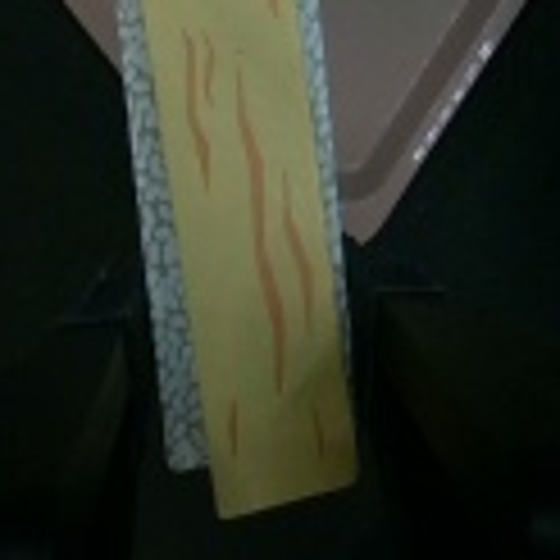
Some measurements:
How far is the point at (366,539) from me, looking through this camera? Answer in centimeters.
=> 26.3 centimeters.
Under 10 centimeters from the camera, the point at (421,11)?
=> No.
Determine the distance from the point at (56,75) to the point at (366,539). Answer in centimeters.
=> 16.2 centimeters.
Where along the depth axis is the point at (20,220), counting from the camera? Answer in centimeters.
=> 24.1 centimeters.
